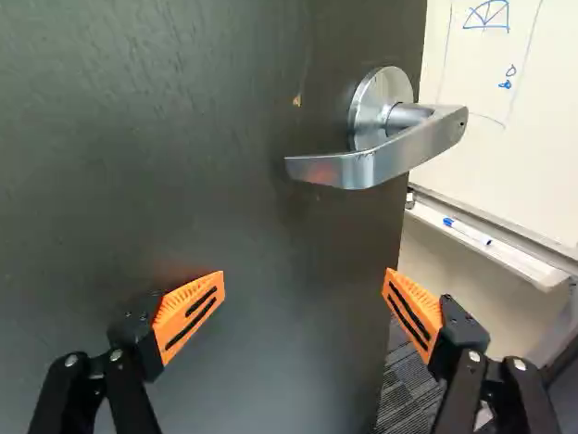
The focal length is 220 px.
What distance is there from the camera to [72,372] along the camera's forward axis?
9.1 cm

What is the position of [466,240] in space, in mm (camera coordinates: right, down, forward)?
(433, 58, 521)

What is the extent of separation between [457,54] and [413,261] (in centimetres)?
77.6

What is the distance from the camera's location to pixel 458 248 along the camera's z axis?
29.68 inches

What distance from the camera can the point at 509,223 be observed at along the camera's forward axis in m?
0.471

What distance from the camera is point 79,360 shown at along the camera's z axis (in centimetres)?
9.7

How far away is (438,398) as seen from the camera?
2.517ft

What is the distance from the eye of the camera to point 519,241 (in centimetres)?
45.9

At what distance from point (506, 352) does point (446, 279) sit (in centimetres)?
27.7

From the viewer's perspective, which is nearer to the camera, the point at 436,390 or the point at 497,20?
the point at 497,20

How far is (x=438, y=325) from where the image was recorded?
0.113 metres

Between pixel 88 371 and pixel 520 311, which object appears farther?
pixel 520 311

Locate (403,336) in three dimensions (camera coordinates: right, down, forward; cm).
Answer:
(52.4, 54.5, 97.3)

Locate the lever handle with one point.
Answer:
(398,155)

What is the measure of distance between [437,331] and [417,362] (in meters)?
1.049

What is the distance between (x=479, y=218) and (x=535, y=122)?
9.12 inches

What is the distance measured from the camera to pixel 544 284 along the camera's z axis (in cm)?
39.7

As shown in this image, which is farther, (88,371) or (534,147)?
(534,147)
